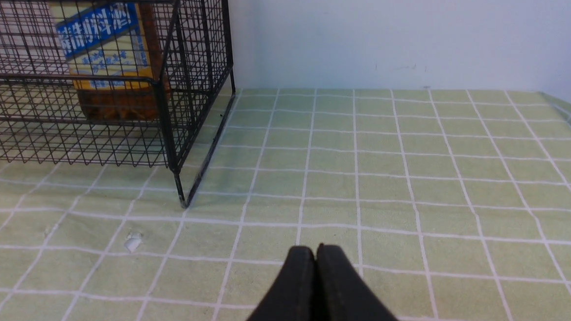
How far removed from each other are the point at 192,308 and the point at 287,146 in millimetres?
216

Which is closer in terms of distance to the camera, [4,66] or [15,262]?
[15,262]

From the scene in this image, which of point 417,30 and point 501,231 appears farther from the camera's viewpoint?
point 417,30

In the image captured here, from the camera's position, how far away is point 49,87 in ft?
1.970

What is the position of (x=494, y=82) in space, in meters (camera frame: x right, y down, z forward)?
(0.273, -0.102, 0.576)

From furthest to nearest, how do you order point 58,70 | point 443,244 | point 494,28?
point 58,70
point 494,28
point 443,244

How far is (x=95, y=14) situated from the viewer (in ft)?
1.326

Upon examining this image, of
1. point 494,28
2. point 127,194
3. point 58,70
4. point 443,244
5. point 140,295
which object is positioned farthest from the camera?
point 58,70

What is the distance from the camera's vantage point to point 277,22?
1.793ft

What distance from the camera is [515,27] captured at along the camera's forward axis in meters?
0.534

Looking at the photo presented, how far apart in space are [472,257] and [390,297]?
0.257ft

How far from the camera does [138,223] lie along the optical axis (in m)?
0.372

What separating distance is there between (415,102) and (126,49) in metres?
0.340

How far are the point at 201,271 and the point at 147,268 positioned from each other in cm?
4.0

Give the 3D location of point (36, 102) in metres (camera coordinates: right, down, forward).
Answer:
(-0.307, -0.072, 0.563)

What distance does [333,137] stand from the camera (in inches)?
19.12

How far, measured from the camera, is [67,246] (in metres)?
0.350

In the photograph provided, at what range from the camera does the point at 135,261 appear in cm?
33.7

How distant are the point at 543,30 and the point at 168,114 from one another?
46.4 cm

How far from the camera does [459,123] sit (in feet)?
1.672

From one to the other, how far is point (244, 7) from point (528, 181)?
0.367 m

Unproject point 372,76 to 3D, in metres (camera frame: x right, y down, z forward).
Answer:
(0.114, -0.111, 0.580)

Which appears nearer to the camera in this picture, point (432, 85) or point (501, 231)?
point (501, 231)
